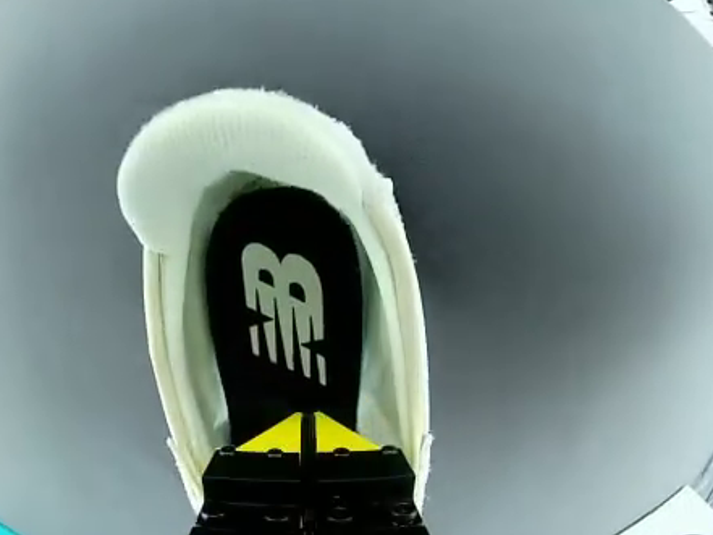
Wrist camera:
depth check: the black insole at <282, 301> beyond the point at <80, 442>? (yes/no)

No.

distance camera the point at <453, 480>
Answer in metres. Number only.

0.191

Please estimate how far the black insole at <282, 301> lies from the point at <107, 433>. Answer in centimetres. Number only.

17.8

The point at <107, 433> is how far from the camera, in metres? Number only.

0.166

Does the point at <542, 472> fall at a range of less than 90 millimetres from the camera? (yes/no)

No.

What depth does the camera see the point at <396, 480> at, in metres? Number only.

0.072

